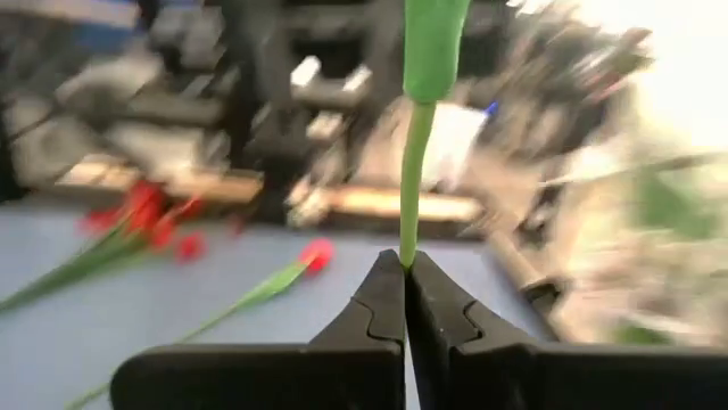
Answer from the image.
What depth does the camera see the thin bare stem at 407,234 at (inches)? Leave out the unit. 3.9
Which one is farther, camera-wise: the spot at 84,199 or the leaf at 433,46? spot at 84,199
Measure the thin bare stem at 407,234 to the leaf at 433,46, straight line. (Unit: inches) Leave out the unit. 1.8
I'd like the distance from the camera to the spot at 464,366. (Unit: inches) Leave out the unit. 2.2
Can you tell me which is farther away, the spot at 92,392 or the spot at 278,305? spot at 278,305
For this image, determine the depth of the spot at 615,375. (Unit: inches) Leave out the unit. 1.3
From where this photo was taken, how far away is the spot at 573,302 (inches)? Leave out the unit. 20.4
